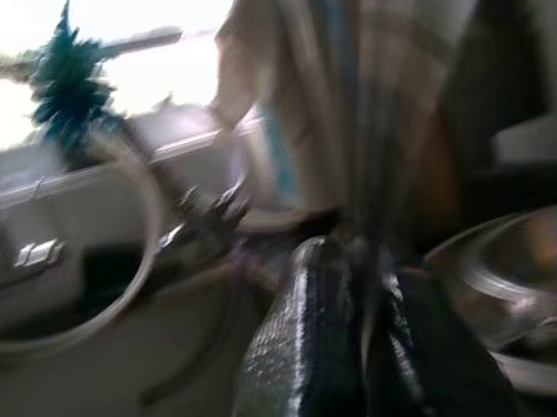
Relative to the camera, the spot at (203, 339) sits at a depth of 513 mm.
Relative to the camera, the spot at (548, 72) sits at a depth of 559 mm.
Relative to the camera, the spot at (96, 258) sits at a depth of 515 mm.
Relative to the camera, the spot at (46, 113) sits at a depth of 342 mm.
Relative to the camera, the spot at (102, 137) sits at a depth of 364 mm.
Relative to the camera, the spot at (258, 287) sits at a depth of 501 mm.
